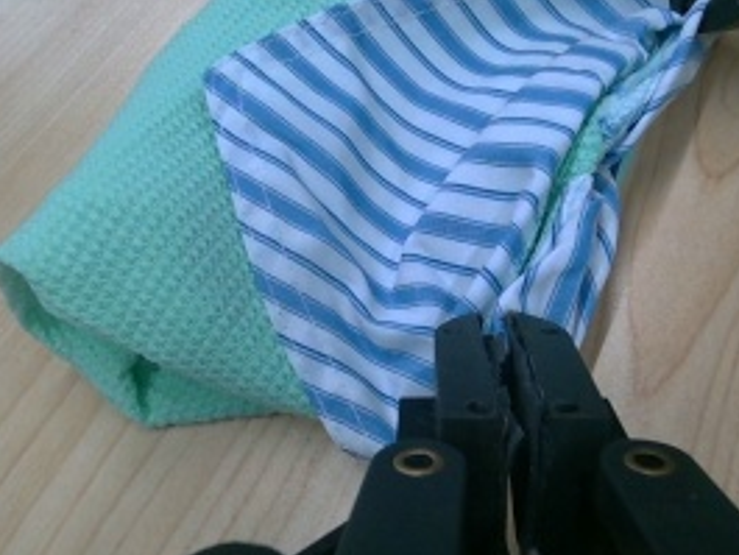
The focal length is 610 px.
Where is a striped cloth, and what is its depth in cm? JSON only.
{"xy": [430, 118], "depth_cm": 14.4}
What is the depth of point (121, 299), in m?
0.121
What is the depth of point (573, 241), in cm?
11.2
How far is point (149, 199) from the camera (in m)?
0.125
